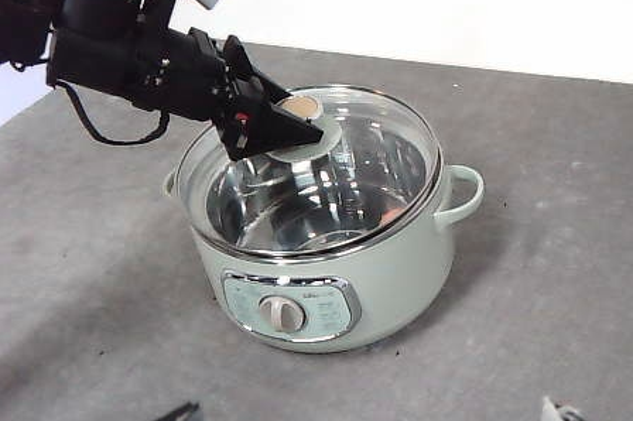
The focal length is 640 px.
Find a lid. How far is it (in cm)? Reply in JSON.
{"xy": [305, 199], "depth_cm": 67.9}
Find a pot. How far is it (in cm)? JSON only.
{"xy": [339, 202], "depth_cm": 68.4}
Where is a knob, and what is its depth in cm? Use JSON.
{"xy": [280, 311], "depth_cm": 52.9}
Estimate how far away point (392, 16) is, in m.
0.963
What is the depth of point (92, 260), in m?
0.740
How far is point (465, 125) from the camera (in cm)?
84.3
